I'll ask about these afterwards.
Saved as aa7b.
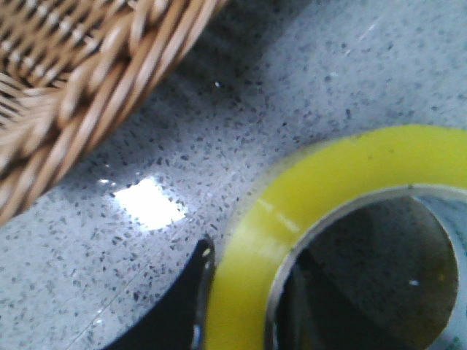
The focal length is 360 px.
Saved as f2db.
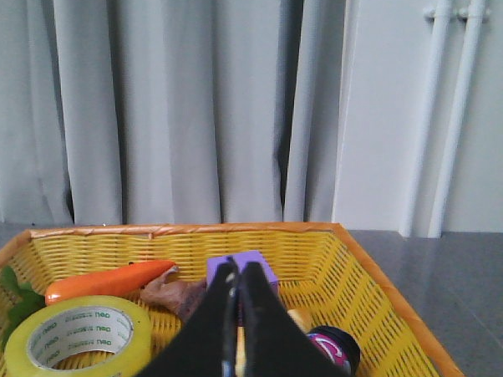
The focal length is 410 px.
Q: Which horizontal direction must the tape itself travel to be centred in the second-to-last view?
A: left
